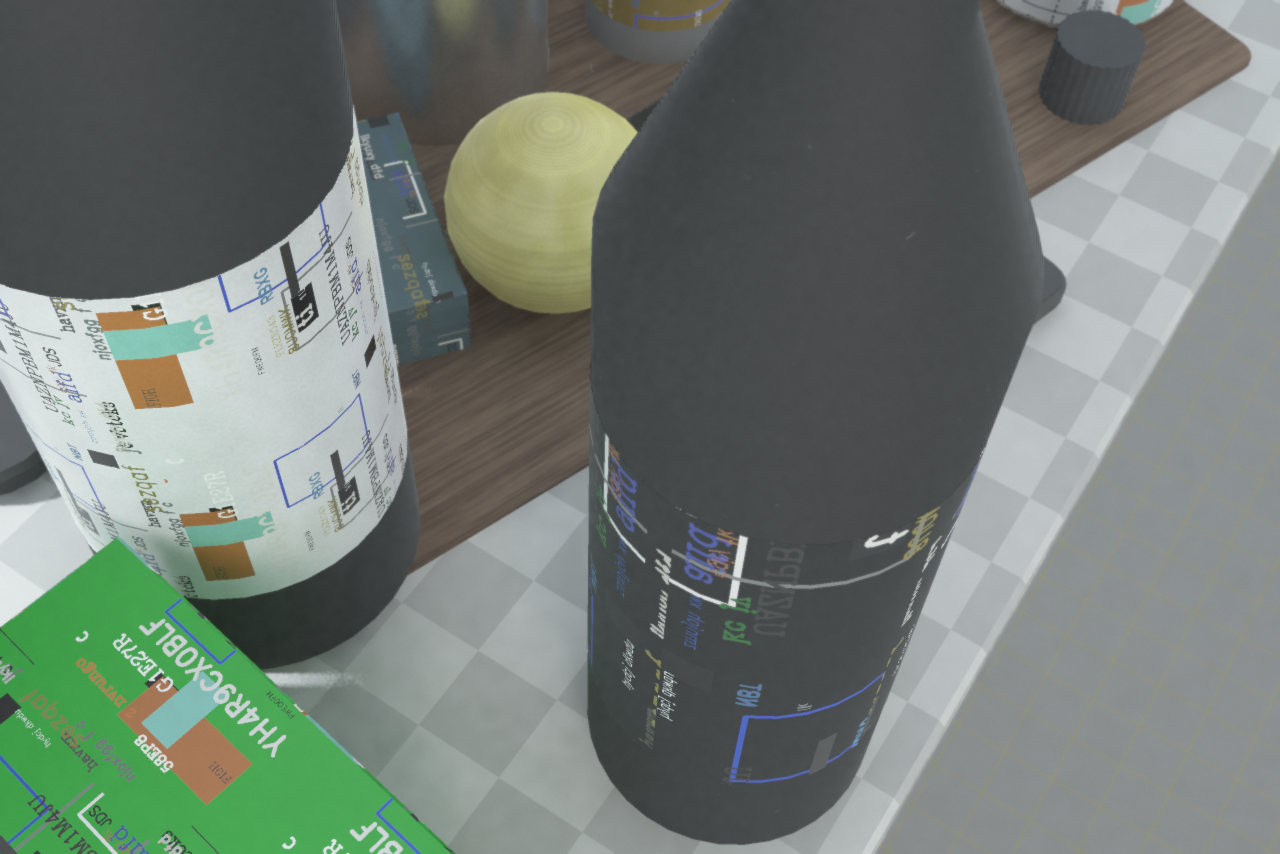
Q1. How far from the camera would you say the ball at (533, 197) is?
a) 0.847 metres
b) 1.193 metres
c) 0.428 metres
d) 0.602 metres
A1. c

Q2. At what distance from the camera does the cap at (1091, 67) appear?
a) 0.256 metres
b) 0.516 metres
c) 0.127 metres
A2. b

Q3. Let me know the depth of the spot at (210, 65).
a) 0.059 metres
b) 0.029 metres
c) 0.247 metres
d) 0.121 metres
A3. c

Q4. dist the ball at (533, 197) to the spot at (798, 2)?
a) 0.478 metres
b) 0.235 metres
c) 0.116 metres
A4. b

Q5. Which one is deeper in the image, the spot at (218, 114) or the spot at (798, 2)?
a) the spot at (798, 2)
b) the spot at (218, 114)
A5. b

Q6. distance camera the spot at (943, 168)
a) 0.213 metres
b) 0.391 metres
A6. a

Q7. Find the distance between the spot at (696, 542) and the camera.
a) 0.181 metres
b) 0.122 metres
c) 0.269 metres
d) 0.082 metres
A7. c

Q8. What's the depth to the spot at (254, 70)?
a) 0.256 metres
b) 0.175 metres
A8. a

